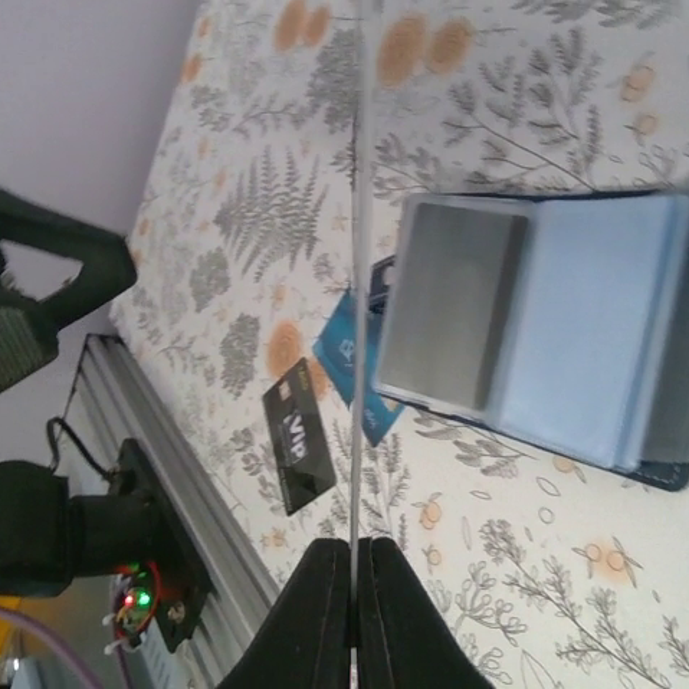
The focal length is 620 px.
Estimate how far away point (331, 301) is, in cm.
37.5
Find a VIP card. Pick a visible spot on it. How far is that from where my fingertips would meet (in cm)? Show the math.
Where the fingertips would meet: at (361, 569), depth ~ 9.5 cm
VIP card: at (301, 450), depth ~ 37.7 cm
Ahead = object depth - fingertip depth = 37.7 - 9.5 = 28.2 cm
Right of the fingertips ~ -3.1 cm
Down from the fingertips ~ 2.8 cm
Straight-line distance = sqrt(ahead**2 + right**2 + down**2) = sqrt(28.2**2 + (-3.1)**2 + 2.8**2) = 28.5 cm
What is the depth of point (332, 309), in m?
0.37
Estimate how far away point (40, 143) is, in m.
0.62
